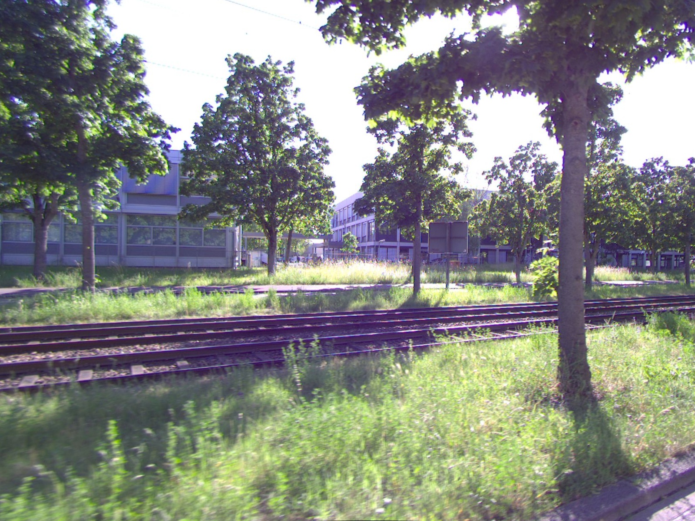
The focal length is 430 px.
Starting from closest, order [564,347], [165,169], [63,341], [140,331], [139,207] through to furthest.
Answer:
1. [564,347]
2. [63,341]
3. [140,331]
4. [165,169]
5. [139,207]

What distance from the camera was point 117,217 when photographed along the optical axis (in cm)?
3543

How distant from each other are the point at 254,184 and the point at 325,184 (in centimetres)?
423

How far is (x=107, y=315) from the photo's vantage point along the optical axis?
1083cm

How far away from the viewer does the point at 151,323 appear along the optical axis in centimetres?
1020

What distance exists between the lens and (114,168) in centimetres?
1175

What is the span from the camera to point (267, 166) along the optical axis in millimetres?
27991

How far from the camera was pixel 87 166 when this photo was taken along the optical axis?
11388mm

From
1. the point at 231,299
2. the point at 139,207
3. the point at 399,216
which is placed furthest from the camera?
the point at 139,207

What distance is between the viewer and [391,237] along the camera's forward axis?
67285mm

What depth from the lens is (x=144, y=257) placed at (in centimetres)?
3593

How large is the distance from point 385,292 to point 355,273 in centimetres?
1386

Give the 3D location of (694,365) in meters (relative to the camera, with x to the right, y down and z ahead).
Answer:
(4.68, 1.36, 5.49)

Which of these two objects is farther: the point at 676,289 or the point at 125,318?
the point at 676,289

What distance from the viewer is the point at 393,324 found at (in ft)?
35.3

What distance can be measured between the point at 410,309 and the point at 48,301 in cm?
994

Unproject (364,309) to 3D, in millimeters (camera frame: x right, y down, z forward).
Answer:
(556, 1518, 13798)

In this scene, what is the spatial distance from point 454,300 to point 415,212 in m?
3.61

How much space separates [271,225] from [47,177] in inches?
655

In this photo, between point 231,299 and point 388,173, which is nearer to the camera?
point 231,299

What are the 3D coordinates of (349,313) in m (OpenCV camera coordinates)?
(0.07, 1.51, 12.64)

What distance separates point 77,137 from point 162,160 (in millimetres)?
2070

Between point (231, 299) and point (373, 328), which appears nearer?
point (373, 328)
